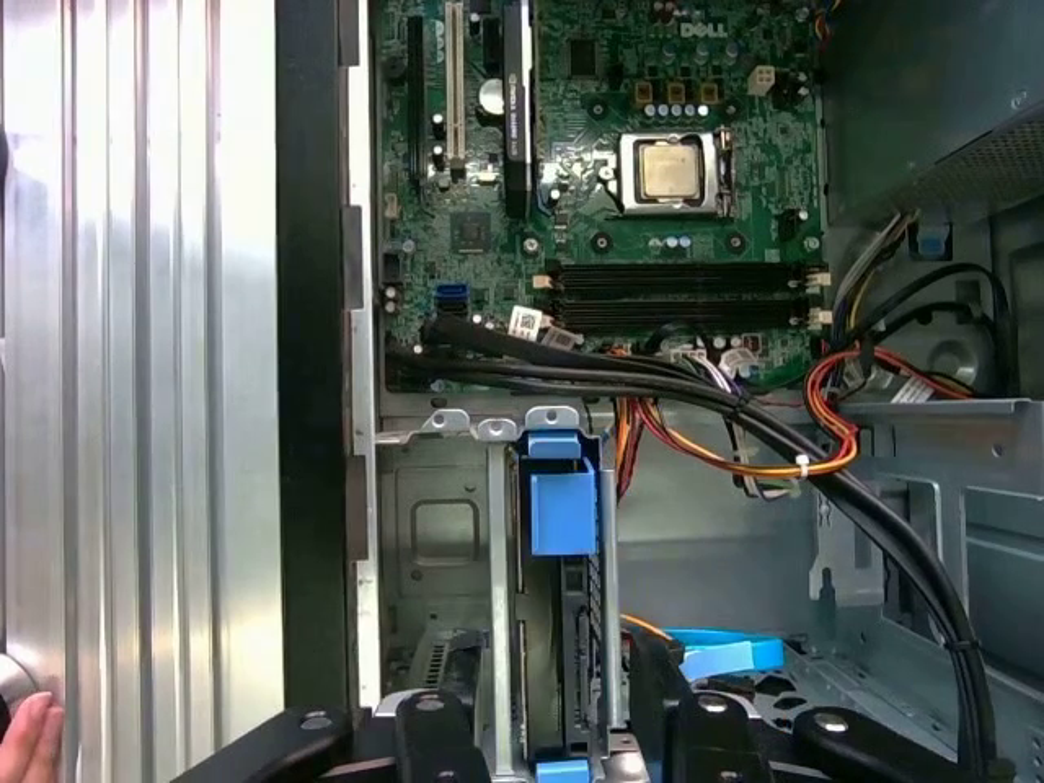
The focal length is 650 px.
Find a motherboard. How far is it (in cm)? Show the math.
Position in the image: (599, 163)
Endpoints: (382, 191), (821, 191)
Span in pixels = 821 - 382 = 439 px
Physical span ≈ 24.6 cm
Distance = focal length * physical span / span in pixels = 650 * 24.6 / 439 = 36.4 cm
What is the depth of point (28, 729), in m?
0.33
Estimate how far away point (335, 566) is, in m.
0.19
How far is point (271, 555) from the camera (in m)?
0.36
